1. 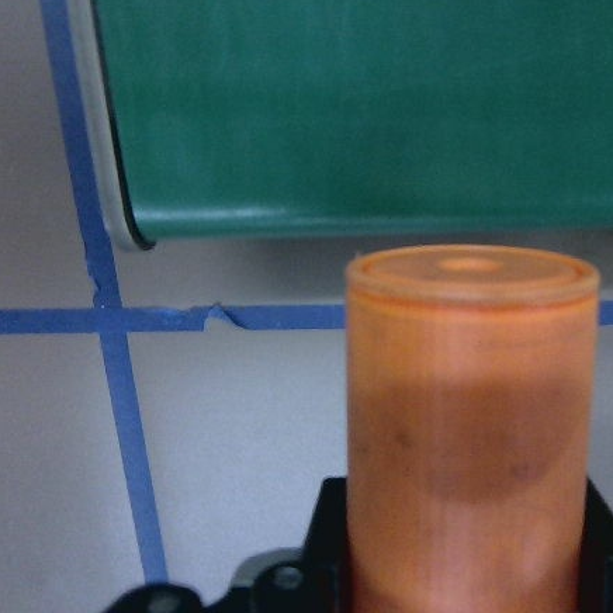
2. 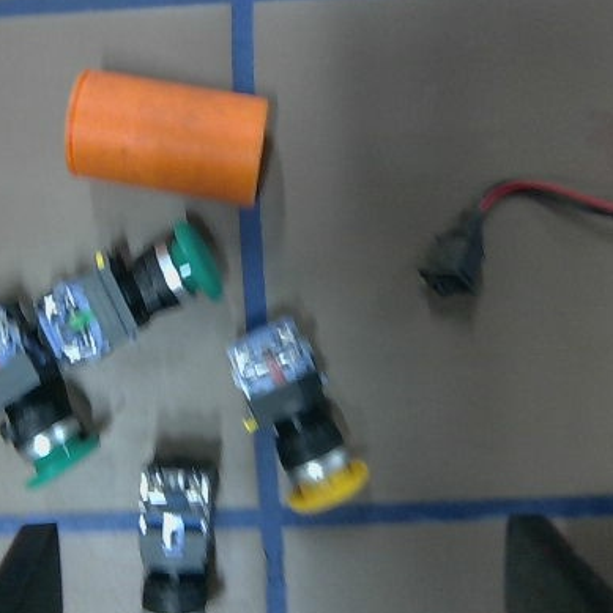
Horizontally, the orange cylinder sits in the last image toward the left.
